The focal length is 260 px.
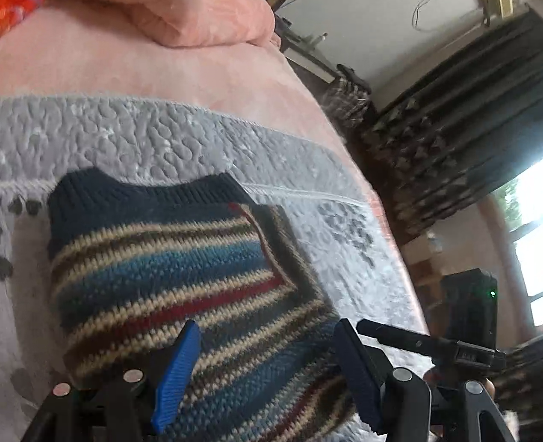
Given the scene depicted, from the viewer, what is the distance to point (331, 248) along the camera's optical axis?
421 millimetres

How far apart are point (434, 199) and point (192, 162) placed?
2103 mm

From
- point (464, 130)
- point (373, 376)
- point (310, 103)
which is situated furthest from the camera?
point (464, 130)

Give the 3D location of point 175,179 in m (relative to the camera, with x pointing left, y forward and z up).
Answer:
(0.111, 0.292, 0.050)

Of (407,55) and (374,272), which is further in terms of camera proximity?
(407,55)

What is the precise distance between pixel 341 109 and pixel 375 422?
2198 mm

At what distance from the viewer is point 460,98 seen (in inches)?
63.62

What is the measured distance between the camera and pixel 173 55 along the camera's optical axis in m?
0.44

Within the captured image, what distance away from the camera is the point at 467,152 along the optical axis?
164.7 cm

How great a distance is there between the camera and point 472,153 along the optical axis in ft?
5.28

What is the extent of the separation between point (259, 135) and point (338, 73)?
1435 mm

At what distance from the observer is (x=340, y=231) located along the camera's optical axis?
0.47 m

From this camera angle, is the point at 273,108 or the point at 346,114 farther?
the point at 346,114

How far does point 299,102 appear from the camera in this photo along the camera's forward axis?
718mm

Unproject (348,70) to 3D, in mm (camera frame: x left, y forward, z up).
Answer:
(-596, 1758, 1193)

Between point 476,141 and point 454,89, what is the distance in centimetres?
48.7

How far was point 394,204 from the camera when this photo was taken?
2112mm

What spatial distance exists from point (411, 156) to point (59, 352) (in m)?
2.44

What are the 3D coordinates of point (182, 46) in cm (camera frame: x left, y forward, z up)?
(19.3, 47.2, 39.8)

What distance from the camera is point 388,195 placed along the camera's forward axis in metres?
2.15

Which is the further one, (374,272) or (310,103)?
(310,103)

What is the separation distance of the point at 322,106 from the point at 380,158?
2.519 ft

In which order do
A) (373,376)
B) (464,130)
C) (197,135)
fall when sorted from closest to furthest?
(373,376) < (197,135) < (464,130)
